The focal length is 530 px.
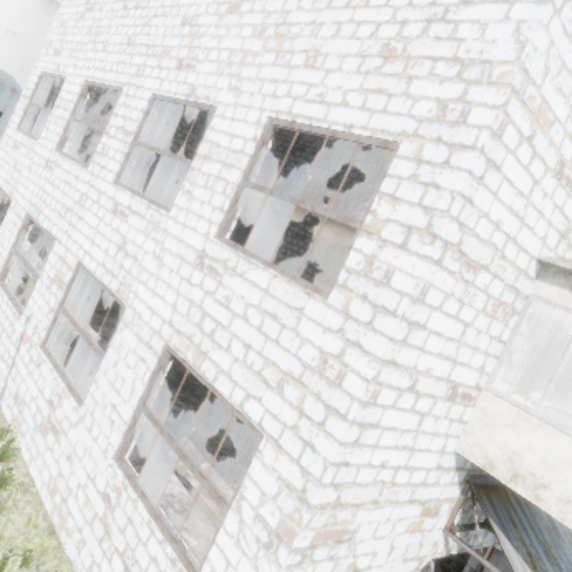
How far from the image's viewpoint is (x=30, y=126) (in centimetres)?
1970

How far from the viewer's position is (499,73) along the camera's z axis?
5.62 meters

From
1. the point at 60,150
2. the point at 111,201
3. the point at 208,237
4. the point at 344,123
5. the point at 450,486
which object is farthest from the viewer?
the point at 60,150

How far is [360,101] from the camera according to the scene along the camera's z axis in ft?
23.2

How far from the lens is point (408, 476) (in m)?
6.99

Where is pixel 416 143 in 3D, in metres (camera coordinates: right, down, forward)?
(1.58, -1.70, 6.19)

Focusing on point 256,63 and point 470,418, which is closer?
point 470,418

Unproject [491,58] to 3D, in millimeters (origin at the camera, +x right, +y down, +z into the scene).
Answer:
(2321, -2550, 5750)

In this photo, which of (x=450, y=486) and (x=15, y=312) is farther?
(x=15, y=312)

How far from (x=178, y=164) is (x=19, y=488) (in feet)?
52.7

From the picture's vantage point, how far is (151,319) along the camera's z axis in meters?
9.31

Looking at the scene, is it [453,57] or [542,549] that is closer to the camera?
[453,57]

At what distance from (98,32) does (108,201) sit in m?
6.60

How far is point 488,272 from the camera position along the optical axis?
647cm

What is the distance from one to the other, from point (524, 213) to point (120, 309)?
66.8 ft

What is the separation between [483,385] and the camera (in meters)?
7.42

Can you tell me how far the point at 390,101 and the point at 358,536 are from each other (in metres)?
5.57

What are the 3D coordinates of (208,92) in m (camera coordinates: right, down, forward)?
(-1.41, -3.64, 10.12)

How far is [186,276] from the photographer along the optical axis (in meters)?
8.91

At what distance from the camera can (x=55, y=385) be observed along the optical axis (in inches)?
441

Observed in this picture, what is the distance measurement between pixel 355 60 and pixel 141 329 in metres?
5.61

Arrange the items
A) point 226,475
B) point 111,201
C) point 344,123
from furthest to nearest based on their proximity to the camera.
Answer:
1. point 226,475
2. point 111,201
3. point 344,123

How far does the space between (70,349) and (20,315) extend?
11.8 feet
